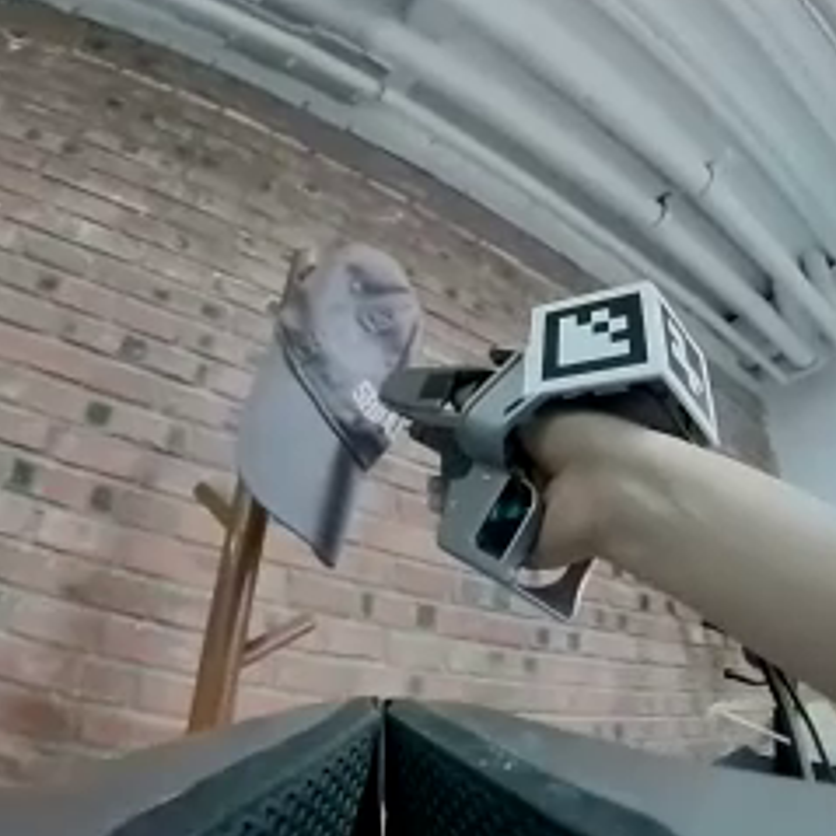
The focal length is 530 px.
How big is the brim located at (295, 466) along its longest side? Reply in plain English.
Somewhere around 11.6 cm.
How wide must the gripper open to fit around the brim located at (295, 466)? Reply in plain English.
It measures about 6.6 cm.
